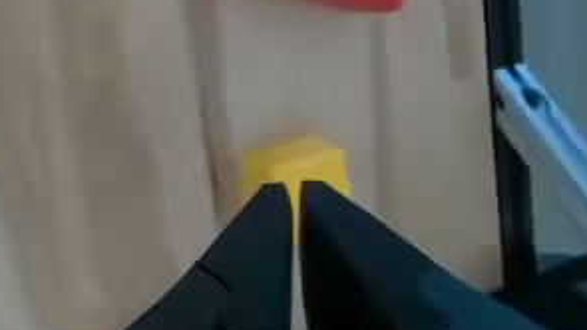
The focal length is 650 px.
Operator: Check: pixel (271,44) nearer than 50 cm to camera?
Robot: yes
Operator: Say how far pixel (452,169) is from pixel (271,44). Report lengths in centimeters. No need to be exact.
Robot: 11 cm
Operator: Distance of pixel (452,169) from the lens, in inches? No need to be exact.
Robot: 12 in
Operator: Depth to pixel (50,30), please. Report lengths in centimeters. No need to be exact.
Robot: 22 cm
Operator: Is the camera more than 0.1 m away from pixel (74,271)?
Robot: yes
